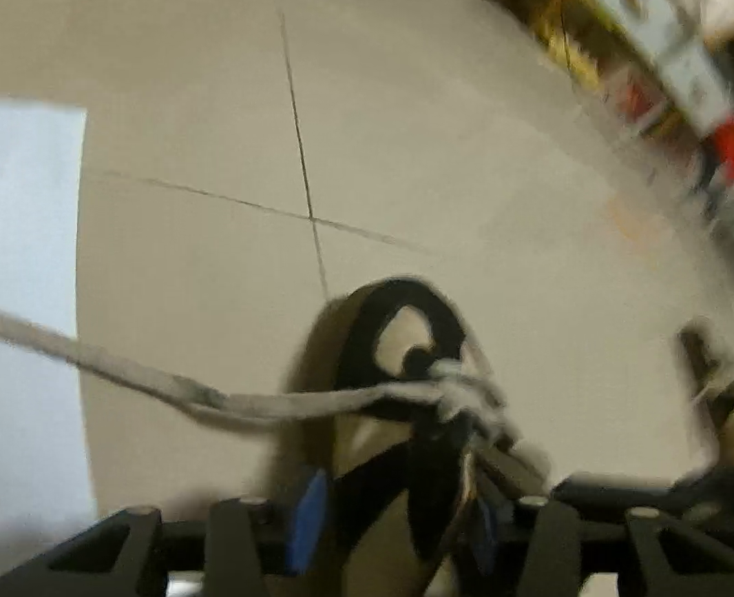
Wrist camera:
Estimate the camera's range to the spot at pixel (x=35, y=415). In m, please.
0.15 metres
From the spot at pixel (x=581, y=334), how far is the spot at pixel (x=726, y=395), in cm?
32 centimetres
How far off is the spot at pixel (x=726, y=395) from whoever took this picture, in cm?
56 centimetres
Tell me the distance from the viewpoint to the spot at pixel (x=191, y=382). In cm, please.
20 centimetres
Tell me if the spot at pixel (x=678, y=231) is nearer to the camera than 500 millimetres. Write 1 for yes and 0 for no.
0
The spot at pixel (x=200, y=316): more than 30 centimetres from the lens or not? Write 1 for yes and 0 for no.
0
